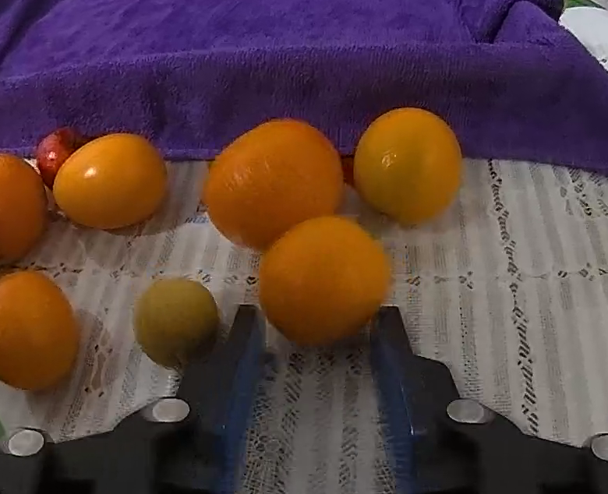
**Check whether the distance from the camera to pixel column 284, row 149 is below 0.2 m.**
yep

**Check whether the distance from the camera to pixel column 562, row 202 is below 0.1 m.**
nope

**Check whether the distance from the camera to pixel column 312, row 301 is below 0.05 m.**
nope

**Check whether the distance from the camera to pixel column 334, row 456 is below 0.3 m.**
yep

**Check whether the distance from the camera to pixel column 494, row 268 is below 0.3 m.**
yep

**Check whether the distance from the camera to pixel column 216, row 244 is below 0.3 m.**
yep

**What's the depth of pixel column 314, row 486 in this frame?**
Its depth is about 0.106 m.

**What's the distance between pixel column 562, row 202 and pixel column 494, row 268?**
Around 0.038 m.

